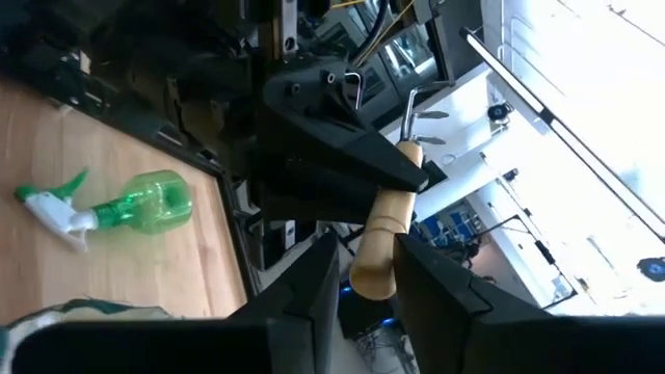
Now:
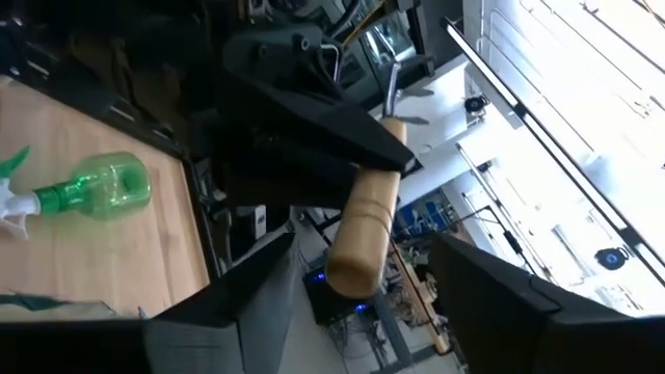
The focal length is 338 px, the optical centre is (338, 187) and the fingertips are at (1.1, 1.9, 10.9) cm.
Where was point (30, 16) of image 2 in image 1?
[96, 54]
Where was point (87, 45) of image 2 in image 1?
[143, 77]
